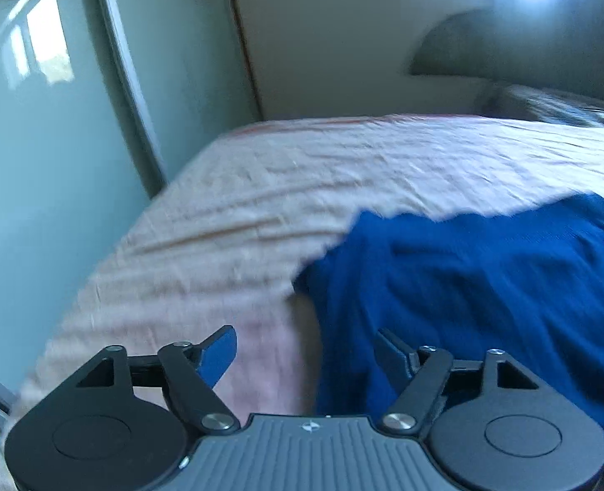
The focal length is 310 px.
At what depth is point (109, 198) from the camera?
26.74 inches

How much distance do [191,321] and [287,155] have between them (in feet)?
1.071

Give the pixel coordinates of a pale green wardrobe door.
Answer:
(43, 167)

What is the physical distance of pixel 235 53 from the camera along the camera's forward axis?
1212 mm

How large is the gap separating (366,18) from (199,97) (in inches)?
31.29

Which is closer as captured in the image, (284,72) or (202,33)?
(202,33)

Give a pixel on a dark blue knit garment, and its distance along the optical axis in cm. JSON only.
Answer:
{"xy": [479, 288], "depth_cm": 17.7}

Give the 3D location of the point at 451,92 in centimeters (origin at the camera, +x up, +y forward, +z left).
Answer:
(70.7, 117.7, -67.7)

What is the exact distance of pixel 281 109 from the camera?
1.441 m

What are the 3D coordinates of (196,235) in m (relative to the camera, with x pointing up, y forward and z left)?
(0.012, 0.339, 0.119)

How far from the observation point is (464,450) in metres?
0.045

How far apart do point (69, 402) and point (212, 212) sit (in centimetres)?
33.6

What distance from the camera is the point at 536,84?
39.16 inches

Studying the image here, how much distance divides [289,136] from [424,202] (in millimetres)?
322

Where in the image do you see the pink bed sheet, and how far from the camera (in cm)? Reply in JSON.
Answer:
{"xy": [272, 196], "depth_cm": 37.9}

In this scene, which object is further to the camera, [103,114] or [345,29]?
[345,29]

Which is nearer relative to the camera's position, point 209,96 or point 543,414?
point 543,414

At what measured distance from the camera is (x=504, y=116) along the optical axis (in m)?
0.972

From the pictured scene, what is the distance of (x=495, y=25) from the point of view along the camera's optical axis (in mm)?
910

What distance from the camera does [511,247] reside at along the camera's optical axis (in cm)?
21.7
